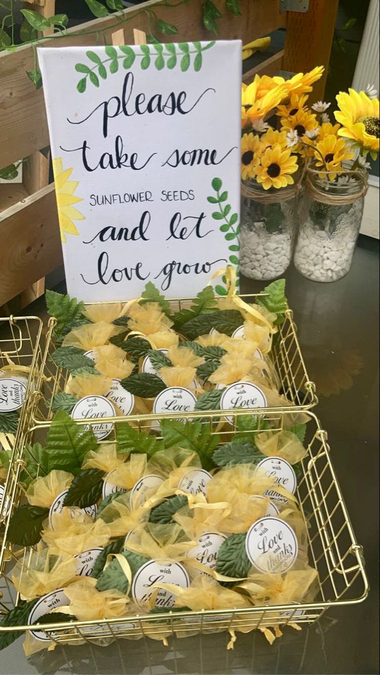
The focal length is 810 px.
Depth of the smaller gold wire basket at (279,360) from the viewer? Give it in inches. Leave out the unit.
42.7
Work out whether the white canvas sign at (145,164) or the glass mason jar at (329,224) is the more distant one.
glass mason jar
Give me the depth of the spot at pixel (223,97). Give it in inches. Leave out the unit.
37.7
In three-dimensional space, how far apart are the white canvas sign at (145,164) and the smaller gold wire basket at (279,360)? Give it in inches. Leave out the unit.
12.4
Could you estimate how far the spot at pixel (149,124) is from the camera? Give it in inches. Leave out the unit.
37.9
